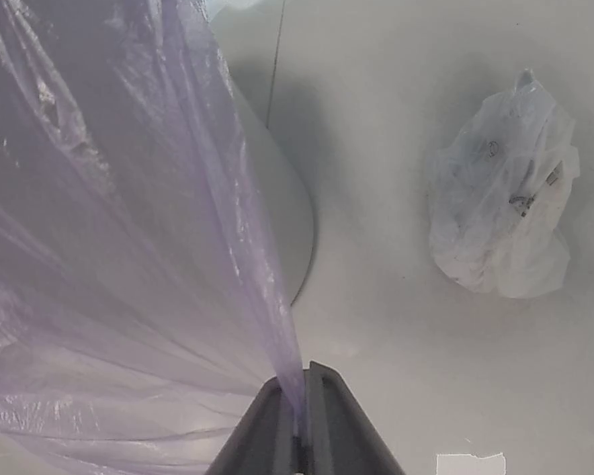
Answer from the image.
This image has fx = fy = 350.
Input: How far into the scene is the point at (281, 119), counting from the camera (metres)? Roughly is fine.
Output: 0.32 m
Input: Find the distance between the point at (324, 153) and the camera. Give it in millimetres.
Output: 283 mm
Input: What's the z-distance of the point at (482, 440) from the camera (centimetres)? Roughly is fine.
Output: 17 cm
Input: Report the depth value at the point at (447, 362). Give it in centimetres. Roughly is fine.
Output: 19 cm
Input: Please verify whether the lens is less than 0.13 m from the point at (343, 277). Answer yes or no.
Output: No
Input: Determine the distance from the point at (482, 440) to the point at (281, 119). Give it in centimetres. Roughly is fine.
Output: 30 cm
